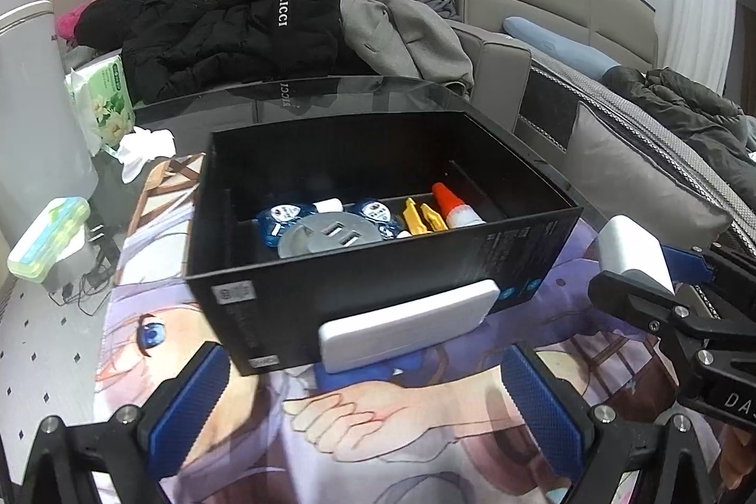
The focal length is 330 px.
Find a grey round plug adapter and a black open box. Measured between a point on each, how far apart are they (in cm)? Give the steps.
Grey round plug adapter: pixel (330, 236), depth ≈ 18.5 cm
Black open box: pixel (347, 289), depth ≈ 11.5 cm
Offset in the image plane ≈ 2.5 cm
Depth offset = 18.5 - 11.5 = 7.0 cm
Distance = sqrt(offset in the image plane^2 + depth offset^2) = sqrt(2.5^2 + 7.0^2) = 7.4 cm
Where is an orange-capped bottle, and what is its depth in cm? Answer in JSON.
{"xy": [450, 207], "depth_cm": 21.9}
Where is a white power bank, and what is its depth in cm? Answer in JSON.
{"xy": [405, 323], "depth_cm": 13.2}
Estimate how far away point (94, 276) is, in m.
0.175
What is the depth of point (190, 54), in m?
0.623
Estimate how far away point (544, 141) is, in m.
0.902
